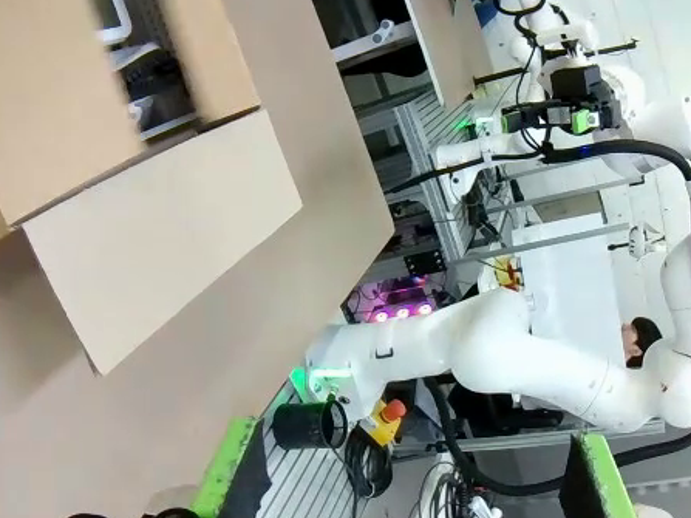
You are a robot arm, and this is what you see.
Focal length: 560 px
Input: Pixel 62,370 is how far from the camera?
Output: ~454 millimeters
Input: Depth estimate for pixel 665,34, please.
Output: ~2643 millimeters
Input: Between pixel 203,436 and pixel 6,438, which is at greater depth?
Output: Pixel 203,436
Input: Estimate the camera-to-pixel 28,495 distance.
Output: ~382 millimeters
